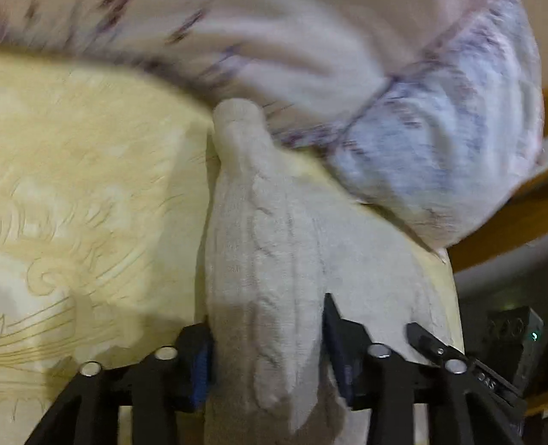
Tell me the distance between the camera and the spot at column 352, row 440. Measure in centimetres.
10

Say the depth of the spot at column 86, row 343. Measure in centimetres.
8

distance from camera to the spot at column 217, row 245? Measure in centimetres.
11

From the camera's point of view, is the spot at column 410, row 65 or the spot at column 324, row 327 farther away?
spot at column 410, row 65

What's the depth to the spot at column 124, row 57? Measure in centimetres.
15

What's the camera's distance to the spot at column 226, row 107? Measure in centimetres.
15

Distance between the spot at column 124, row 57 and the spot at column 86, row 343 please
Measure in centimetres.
19

